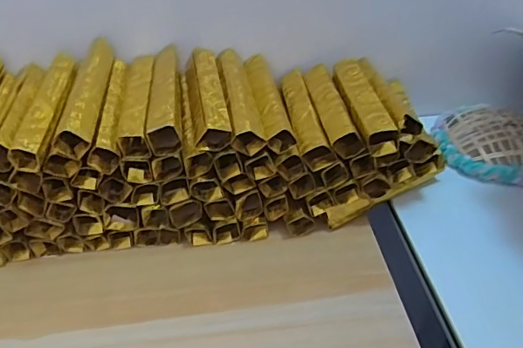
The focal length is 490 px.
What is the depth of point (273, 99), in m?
0.41
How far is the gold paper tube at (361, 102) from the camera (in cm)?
42.3
